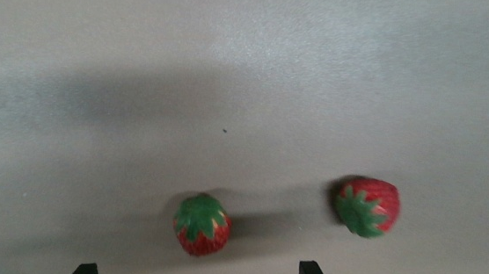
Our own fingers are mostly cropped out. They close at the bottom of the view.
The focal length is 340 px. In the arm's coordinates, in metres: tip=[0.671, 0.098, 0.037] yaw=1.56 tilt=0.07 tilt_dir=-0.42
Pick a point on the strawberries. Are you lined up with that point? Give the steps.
Strawberries: at (202, 225)
Going straight down, the gripper lands at: (201, 255)
Error right in the picture ≈ 0.001 m
Error up in the picture ≈ 0.016 m
Picture right, in the arm's axes = (cos(yaw), sin(yaw)) = (cos(1.56), sin(1.56)) = (0.011, 1.000)
Picture up, in the arm's axes = (-sin(yaw), cos(yaw)) = (-1.000, 0.011)
Move = error right × picture right + error up × picture up = 0.001 × (0.011, 1.000) + 0.016 × (-1.000, 0.011) = (-0.016, 0.001) m
Goal = tip + move = (0.671, 0.098) + (-0.016, 0.001) = (0.655, 0.099) m
Distance to move = √((-0.016)² + 0.001²) = 0.016 m
Lined up (within 0.02 m)? 0.016 < 0.02, so yes
